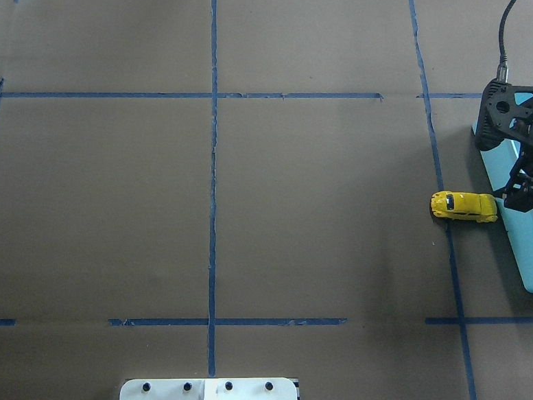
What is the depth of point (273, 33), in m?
0.944
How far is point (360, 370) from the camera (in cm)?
73.4
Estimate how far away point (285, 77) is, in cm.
91.0
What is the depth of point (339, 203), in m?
0.826
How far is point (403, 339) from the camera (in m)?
0.749
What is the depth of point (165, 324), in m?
0.755
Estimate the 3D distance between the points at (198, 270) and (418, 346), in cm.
36.2
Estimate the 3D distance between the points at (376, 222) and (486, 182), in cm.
21.1
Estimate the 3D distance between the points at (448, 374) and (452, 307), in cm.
10.1
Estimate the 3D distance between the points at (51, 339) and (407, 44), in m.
0.826
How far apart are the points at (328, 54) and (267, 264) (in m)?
0.423
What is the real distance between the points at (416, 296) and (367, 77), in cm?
40.2
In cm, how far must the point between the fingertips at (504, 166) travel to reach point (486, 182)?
15.3
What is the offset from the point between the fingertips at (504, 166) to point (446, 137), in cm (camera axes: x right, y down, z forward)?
-0.3, -4.7, 17.4
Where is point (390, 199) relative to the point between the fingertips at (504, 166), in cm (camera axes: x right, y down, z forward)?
-12.1, 6.0, 12.9
